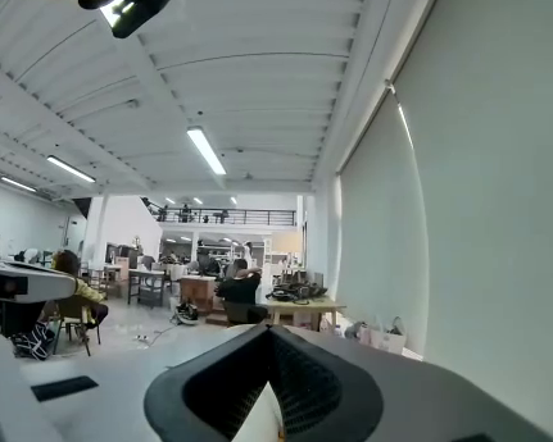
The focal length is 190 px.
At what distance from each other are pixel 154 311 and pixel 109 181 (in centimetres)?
333.9

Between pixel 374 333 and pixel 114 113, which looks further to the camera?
pixel 114 113

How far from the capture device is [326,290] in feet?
7.721

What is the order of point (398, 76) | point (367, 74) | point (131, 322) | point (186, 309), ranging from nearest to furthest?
point (398, 76) → point (367, 74) → point (131, 322) → point (186, 309)

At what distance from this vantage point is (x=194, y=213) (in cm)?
481.0

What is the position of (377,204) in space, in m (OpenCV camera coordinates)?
(0.917, -0.157, 1.674)

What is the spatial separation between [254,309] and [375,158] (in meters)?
2.041

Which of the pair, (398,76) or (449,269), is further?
(398,76)

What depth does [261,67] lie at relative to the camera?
1541 mm

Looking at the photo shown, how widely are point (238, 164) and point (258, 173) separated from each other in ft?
1.577

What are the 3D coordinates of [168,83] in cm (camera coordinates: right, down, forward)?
(-109.2, -143.4, 164.5)

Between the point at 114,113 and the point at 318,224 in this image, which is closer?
the point at 114,113

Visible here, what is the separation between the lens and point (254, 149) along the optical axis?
114.60 inches

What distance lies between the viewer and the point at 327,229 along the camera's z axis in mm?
2763

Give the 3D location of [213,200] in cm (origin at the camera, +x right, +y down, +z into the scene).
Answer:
(-156.0, -52.1, 472.5)

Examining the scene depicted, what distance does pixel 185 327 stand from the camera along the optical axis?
8.535 ft

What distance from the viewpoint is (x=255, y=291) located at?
2.225 metres

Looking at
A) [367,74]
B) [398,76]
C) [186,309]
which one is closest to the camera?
[398,76]

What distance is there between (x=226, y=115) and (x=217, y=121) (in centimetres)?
16.9

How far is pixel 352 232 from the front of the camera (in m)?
2.297

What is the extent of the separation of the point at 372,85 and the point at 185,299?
13.752 feet

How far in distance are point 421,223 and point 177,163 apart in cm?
366.5

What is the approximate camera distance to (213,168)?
2.841 meters
